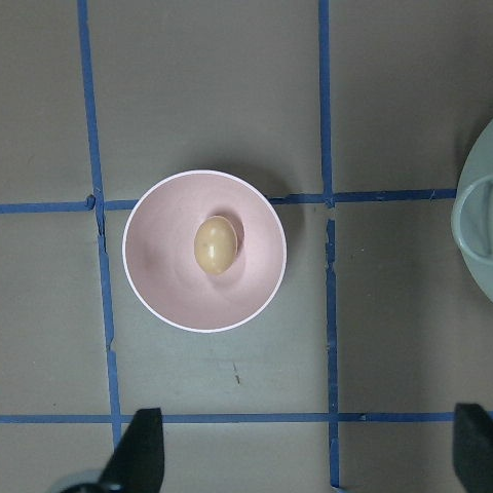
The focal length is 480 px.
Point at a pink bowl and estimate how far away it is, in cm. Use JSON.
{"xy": [195, 300], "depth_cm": 47.2}
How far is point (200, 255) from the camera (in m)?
0.461
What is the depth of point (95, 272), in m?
0.505
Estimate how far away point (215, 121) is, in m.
0.477
